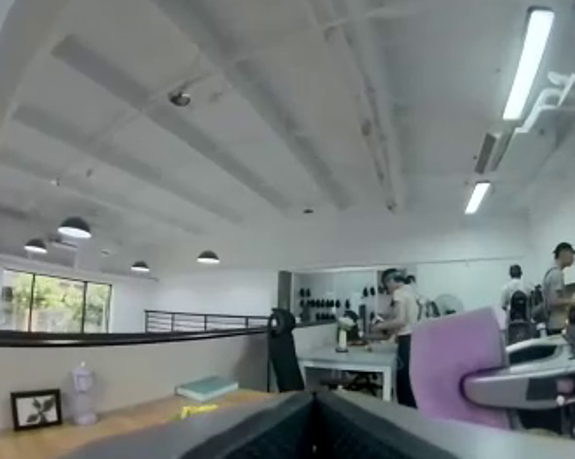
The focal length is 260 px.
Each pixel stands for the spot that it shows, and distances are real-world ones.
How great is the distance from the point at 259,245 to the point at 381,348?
4403 millimetres

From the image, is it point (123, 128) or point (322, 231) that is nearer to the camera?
point (123, 128)

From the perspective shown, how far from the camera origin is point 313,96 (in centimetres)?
310.1

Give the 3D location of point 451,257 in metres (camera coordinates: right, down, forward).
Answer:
(3.435, 0.523, 4.883)

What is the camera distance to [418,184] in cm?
453.4

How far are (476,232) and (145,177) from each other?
6615mm

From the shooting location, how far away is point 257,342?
5.316ft

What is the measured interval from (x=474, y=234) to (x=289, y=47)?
4960mm

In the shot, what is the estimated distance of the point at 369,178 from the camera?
473.9 cm

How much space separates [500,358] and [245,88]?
329.4 centimetres

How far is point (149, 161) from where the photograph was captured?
436.4 centimetres

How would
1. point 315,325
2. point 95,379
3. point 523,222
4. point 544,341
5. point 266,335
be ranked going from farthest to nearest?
1. point 523,222
2. point 315,325
3. point 266,335
4. point 95,379
5. point 544,341

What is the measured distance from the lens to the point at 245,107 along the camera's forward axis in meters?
3.328

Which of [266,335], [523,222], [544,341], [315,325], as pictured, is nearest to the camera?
[544,341]

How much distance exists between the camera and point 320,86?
2.923 meters

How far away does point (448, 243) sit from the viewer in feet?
16.384

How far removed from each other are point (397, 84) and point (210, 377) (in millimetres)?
3183

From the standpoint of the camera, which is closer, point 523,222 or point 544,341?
point 544,341

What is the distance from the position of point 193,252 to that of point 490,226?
277.74 inches

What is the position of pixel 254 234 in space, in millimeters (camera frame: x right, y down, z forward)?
(-823, 122, 6517)

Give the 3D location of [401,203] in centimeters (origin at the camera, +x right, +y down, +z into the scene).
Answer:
(230.1, -57.4, 509.4)

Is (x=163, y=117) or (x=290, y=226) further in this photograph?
(x=290, y=226)

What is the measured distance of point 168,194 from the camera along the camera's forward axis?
5173 millimetres
